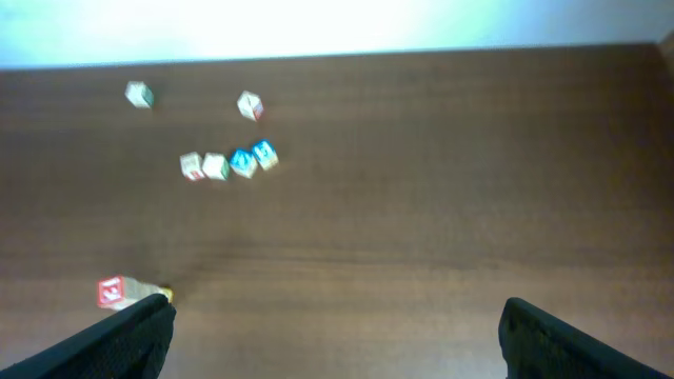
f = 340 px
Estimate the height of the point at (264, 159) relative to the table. 2.6 cm
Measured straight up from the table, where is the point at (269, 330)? 0.0 cm
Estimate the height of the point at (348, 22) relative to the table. 7.6 cm
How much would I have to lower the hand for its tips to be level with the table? 42.3 cm
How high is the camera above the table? 52.4 cm
